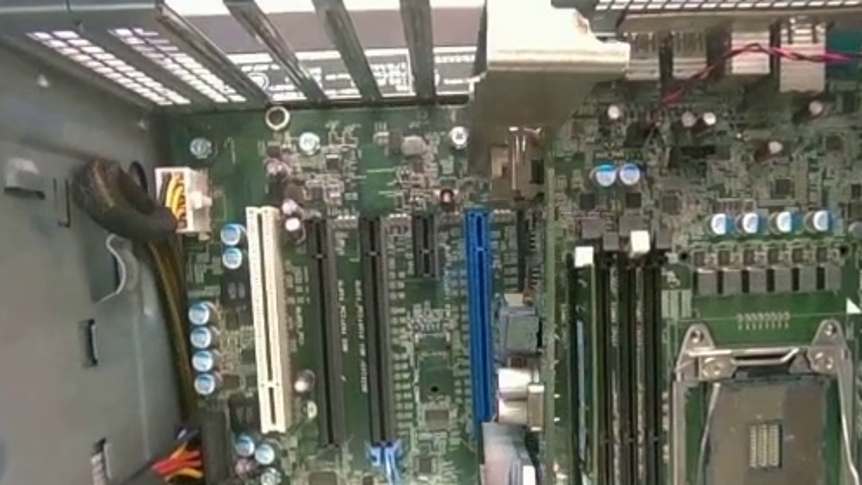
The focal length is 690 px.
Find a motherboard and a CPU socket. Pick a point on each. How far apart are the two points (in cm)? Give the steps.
Motherboard: at (723, 273), depth ~ 26.9 cm
CPU socket: at (765, 478), depth ~ 28.3 cm
Offset across the image ~ 8.7 cm
Depth offset = 28.3 - 26.9 = 1.4 cm
Total distance = sqrt(offset across the image**2 + depth offset**2) = sqrt(8.7**2 + 1.4**2) = 8.8 cm
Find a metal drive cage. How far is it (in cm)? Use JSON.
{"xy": [183, 4], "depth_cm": 16.2}
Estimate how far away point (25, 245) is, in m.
0.181
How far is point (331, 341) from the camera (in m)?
0.271
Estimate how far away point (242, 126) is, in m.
0.262
